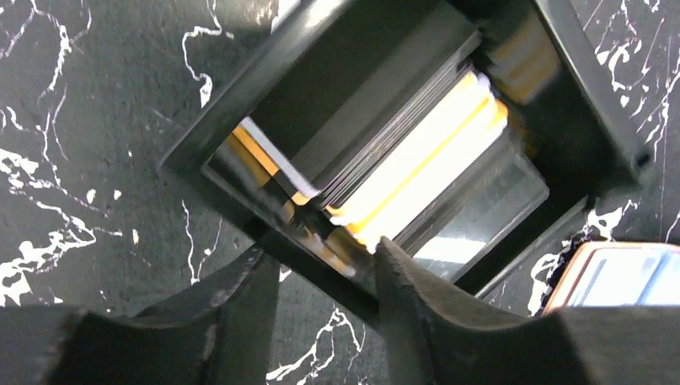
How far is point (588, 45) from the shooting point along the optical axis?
116 millimetres

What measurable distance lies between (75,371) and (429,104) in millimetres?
145

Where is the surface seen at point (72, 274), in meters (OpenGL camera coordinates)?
(-0.140, -0.043, -0.185)

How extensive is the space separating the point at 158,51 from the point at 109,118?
0.038 metres

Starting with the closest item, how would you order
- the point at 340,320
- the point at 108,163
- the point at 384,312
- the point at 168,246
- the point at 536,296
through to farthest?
the point at 384,312, the point at 108,163, the point at 168,246, the point at 340,320, the point at 536,296

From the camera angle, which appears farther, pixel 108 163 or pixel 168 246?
pixel 168 246

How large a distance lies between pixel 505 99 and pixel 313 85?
8.5cm

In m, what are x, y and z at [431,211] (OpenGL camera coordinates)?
(0.044, -0.009, -0.176)

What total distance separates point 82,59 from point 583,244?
303mm

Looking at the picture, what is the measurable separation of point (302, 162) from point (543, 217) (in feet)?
0.423

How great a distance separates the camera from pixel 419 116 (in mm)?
155

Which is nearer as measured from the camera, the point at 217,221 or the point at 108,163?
the point at 108,163

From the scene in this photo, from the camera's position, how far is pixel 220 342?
7.1cm

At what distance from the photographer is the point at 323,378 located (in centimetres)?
24.9

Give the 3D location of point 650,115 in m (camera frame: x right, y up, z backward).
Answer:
(0.192, 0.047, -0.228)

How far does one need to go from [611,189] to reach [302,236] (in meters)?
0.136

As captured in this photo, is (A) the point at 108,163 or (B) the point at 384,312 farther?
(A) the point at 108,163

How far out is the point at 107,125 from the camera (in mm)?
164

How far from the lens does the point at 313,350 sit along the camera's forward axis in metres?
0.238

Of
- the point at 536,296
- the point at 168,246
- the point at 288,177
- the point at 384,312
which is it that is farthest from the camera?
the point at 536,296

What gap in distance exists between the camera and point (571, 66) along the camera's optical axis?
11.8 cm

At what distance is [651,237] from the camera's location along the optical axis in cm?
26.8

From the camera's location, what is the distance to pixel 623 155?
0.450 ft
